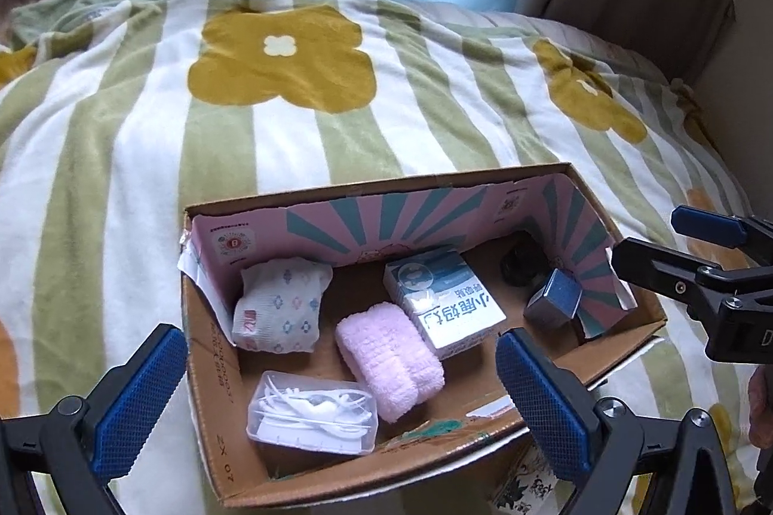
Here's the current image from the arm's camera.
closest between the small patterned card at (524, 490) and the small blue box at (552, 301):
small patterned card
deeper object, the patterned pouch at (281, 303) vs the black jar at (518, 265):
black jar
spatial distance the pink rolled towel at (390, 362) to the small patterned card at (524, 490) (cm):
16
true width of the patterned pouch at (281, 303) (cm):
6
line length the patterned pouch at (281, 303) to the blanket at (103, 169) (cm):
20
